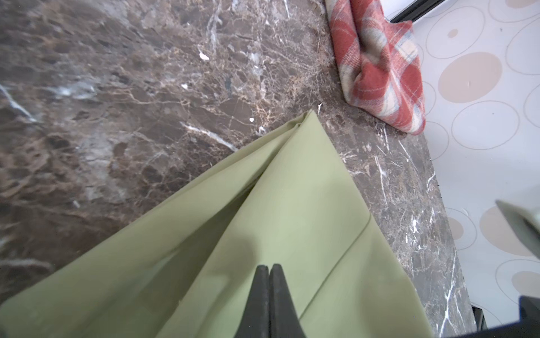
- How far is the red-and-cream plaid skirt at (382, 67) away from point (162, 195)?
- 27.6 centimeters.
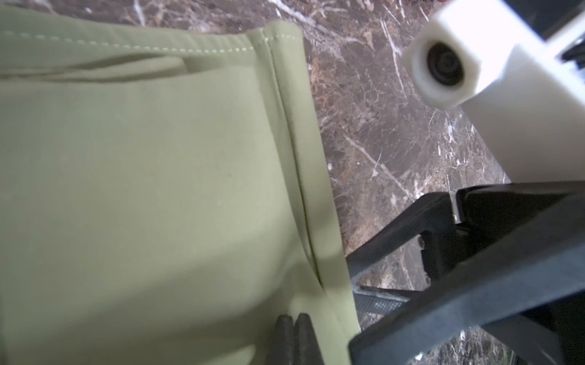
- How far is point (130, 115) away from the olive-green skirt at (136, 200)?
- 2.6 centimeters.
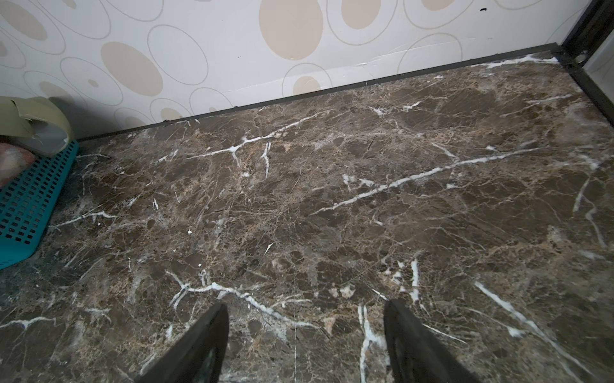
- How far is point (482, 146) away from point (309, 118)?
- 24.9 centimeters.
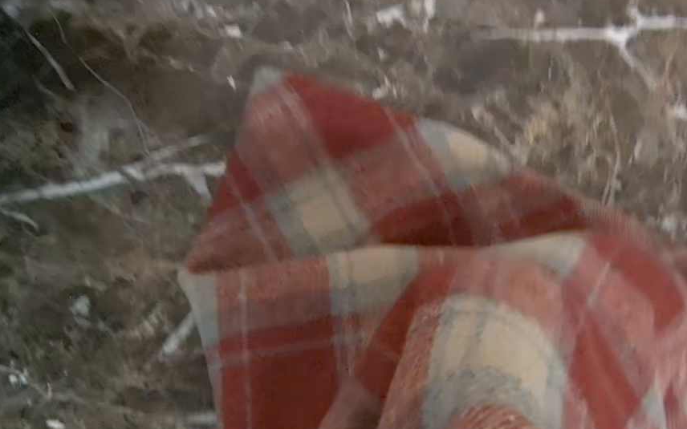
- How far is point (614, 125) away from point (5, 333)?
- 34.7 centimeters.
